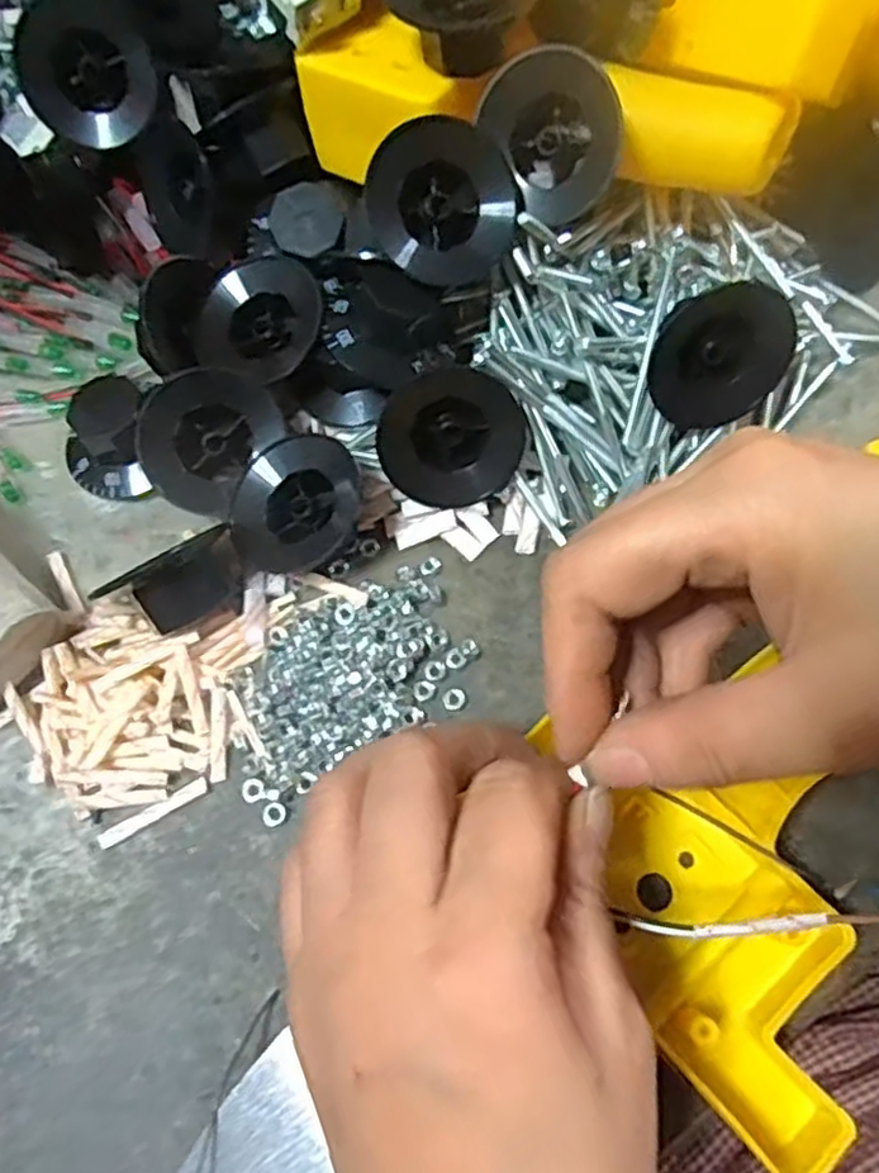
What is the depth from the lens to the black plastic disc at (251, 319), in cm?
28.7
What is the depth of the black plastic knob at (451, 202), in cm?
26.3
